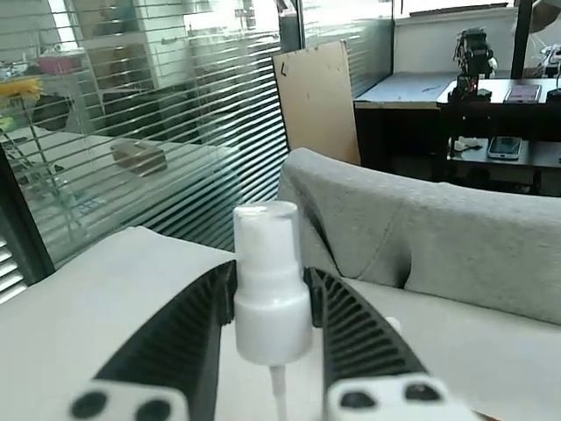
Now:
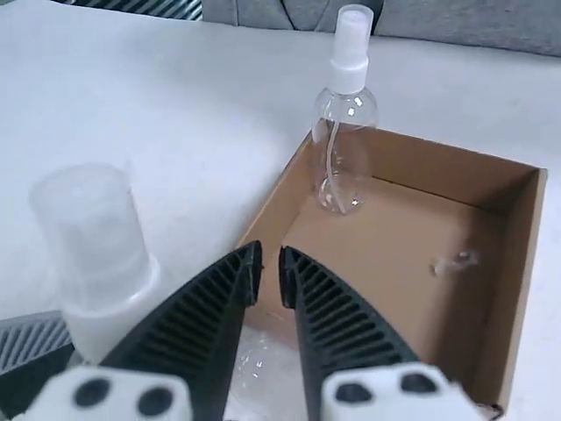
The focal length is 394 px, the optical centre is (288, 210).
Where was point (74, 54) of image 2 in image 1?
[170, 259]
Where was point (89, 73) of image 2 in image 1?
[182, 277]
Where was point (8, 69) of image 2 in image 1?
[118, 268]
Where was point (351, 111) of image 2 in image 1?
hidden
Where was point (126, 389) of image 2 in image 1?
on the gripper
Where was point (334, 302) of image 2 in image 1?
on the gripper
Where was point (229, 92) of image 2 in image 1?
hidden
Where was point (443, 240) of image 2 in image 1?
out of view
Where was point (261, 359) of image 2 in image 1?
out of view
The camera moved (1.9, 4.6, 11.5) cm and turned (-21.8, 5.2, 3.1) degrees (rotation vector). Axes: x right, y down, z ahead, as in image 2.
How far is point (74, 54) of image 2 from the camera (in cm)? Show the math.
Match in image 1: (170, 259)
Lens distortion: small
Without the rotation = (170, 259) rotated by (21.8, -5.2, -3.1) degrees = (125, 113)
Parallax in y = 113 − 54 = 59 px
Pixels from centre = 113 − 210 = -97 px
Depth = (focal length × move down − pixels from centre × move ahead) ÷ parallax = (394 × 4.6 − (-97) × 11.5) ÷ 59 = (1812.4 − (-1115.5)) ÷ 59 = 2927.9 ÷ 59 = 49.6 cm
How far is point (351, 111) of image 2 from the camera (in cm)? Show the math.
Match in image 1: hidden, so can't triangulate
Estimated depth ≈ 22.9 cm
